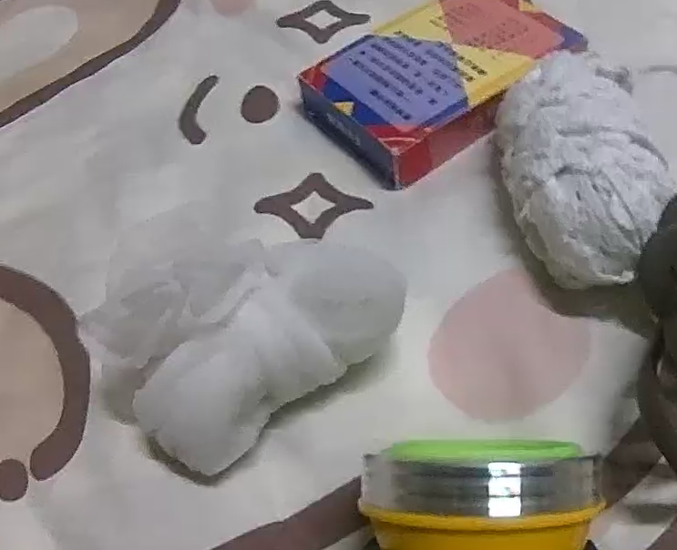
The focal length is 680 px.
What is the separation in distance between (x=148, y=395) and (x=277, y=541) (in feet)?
0.159

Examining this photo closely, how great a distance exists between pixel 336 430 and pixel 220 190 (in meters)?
0.097

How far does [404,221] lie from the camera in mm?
214

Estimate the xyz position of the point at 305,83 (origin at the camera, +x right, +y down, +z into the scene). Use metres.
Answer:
(-0.014, -0.070, 0.243)

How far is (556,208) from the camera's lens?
0.175 metres

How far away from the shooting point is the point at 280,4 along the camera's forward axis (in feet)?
0.927

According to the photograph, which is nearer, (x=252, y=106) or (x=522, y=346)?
(x=522, y=346)

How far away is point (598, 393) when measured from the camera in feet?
0.563

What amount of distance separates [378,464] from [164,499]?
83mm

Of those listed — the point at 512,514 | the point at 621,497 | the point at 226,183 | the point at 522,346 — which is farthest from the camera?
the point at 226,183

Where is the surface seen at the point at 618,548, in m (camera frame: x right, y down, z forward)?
(0.069, 0.068, 0.149)

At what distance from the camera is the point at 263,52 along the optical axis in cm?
26.8

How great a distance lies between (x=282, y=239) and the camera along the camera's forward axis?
0.709 feet

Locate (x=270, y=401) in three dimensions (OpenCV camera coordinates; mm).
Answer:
(-17, 31, 167)

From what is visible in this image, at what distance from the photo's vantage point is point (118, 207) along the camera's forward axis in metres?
0.234

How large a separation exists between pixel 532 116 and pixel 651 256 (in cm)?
5.7

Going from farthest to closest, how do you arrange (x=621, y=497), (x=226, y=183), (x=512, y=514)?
1. (x=226, y=183)
2. (x=621, y=497)
3. (x=512, y=514)

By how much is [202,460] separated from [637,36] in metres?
0.225

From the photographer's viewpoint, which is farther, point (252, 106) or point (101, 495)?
point (252, 106)

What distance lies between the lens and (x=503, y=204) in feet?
0.692

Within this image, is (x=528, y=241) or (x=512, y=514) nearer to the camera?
(x=512, y=514)

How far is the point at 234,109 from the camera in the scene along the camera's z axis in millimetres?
252

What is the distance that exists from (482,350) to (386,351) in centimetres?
2.7
